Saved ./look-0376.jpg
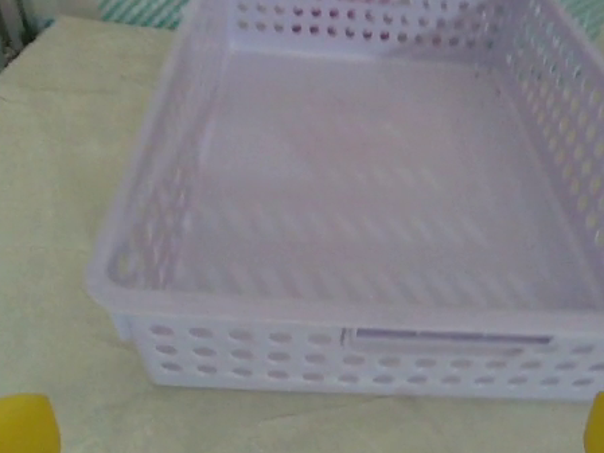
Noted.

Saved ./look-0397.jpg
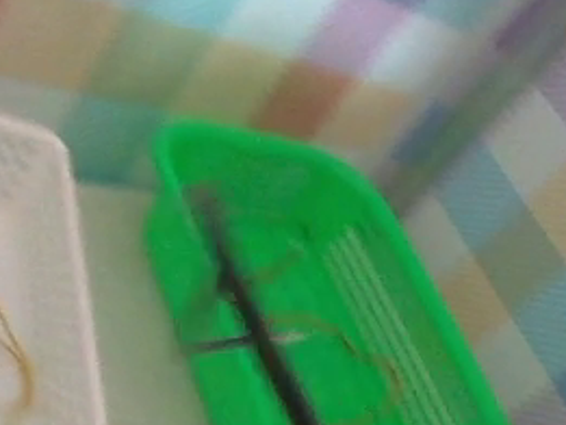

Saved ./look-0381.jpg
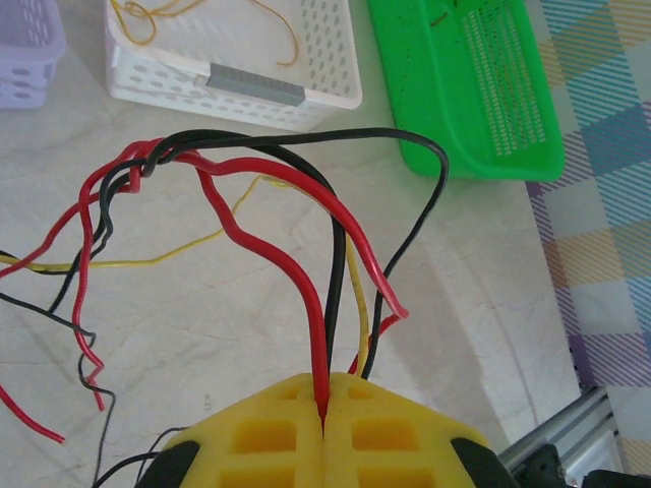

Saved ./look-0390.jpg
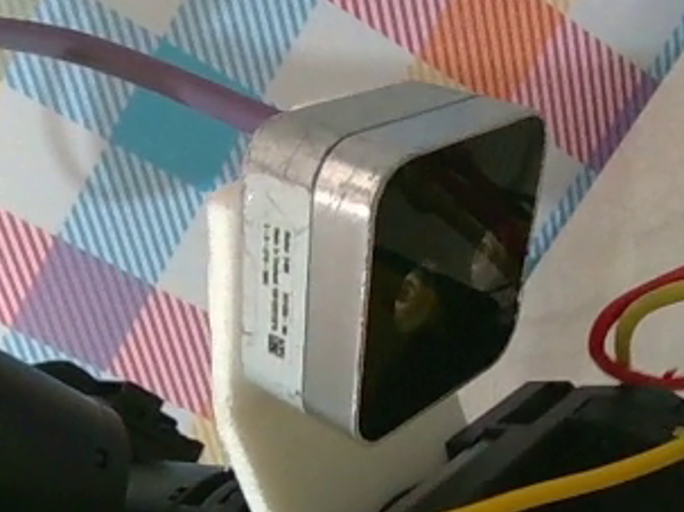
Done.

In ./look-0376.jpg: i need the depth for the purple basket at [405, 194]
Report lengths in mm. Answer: 335 mm
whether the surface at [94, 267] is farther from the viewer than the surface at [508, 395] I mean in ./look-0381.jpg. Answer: no
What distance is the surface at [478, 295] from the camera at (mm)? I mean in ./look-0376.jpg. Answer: 282 mm
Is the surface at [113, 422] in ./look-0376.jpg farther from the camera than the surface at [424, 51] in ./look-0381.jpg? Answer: no
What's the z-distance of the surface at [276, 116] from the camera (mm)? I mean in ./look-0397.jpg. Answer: 851 mm
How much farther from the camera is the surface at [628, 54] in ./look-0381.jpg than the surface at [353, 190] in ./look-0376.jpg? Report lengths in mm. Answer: 284 mm
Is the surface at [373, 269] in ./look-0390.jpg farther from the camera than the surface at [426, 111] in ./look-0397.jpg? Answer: no
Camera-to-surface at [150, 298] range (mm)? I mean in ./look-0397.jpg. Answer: 722 mm
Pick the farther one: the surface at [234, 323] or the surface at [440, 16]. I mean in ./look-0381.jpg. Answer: the surface at [440, 16]
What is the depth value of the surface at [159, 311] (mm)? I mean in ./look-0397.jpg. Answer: 719 mm
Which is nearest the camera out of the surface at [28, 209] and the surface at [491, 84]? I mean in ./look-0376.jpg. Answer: the surface at [28, 209]
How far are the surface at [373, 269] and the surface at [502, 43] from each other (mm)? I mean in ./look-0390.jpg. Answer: 634 mm
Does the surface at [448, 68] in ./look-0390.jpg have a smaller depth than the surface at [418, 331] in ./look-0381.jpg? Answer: no
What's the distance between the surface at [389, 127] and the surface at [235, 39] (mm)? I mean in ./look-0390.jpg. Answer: 580 mm
